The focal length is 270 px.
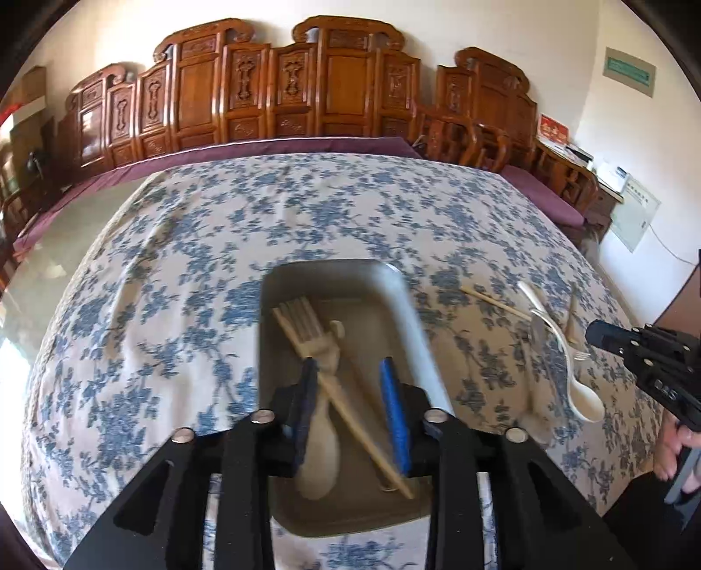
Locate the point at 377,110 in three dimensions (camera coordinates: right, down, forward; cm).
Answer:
(12.4, -87.2, 102.6)

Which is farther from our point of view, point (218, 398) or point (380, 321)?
point (380, 321)

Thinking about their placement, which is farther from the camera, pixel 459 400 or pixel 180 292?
pixel 180 292

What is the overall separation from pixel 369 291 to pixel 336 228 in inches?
5.38

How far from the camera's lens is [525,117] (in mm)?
1060

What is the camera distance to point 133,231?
33.5 cm

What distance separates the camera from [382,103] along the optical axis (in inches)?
39.69

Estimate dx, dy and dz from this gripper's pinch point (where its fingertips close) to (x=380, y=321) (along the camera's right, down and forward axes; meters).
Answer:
(0.029, -0.013, 0.131)

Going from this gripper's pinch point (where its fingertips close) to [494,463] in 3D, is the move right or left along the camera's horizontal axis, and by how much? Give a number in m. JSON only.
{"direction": "right", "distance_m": 0.043}

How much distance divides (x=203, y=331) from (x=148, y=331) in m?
0.068

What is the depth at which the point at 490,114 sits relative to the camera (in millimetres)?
1061

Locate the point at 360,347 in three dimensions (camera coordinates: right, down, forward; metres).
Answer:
(0.010, 0.044, 0.241)

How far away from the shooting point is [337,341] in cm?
24.0

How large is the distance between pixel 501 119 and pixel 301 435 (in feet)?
5.502

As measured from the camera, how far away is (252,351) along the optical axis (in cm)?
22.8

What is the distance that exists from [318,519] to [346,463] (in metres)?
0.050

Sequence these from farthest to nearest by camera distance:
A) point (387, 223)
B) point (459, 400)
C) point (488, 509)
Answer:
point (387, 223)
point (459, 400)
point (488, 509)

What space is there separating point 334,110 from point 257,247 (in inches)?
40.99

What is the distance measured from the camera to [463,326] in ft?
0.886

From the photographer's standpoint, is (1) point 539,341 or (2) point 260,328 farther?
(1) point 539,341

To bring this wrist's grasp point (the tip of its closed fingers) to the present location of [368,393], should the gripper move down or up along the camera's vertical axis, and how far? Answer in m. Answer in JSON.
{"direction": "down", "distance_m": 0.044}

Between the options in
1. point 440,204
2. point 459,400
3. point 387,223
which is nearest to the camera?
point 459,400

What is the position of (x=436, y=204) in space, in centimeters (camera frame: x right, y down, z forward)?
(15.7, -17.3, 45.5)

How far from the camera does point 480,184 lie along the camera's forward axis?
571 millimetres

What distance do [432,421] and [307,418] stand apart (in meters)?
0.042

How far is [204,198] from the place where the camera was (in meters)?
0.403

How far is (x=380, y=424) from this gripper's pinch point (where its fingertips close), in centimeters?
9.5
